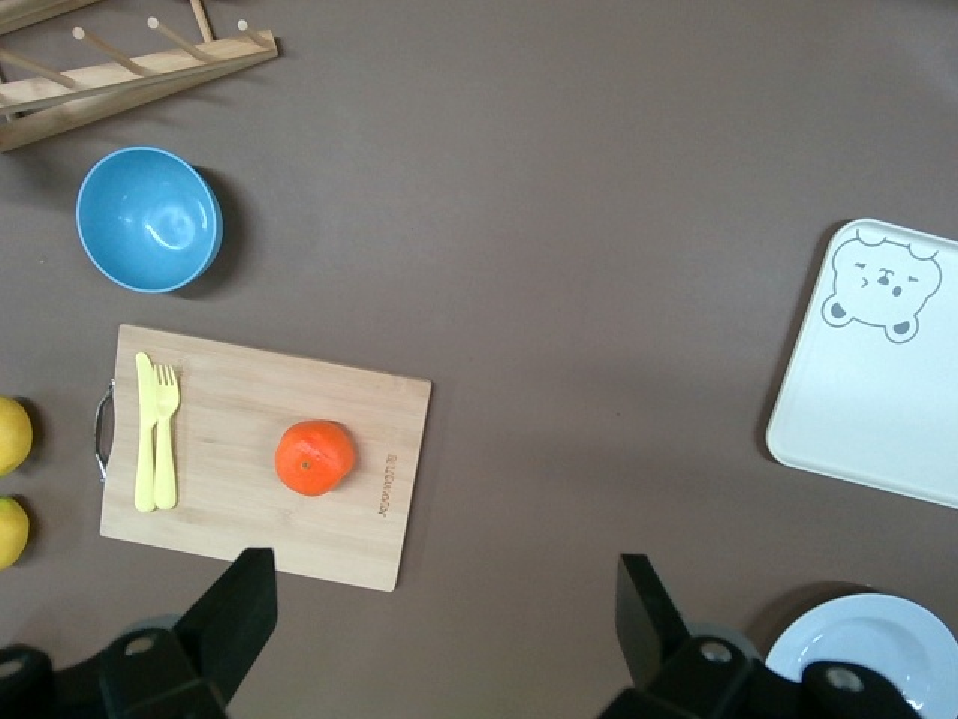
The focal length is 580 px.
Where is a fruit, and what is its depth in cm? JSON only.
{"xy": [315, 453], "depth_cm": 55.7}
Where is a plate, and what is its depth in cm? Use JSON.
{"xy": [883, 632], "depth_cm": 63.4}
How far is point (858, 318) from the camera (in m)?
0.601
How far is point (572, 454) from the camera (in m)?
0.625
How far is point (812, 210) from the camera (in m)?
0.590
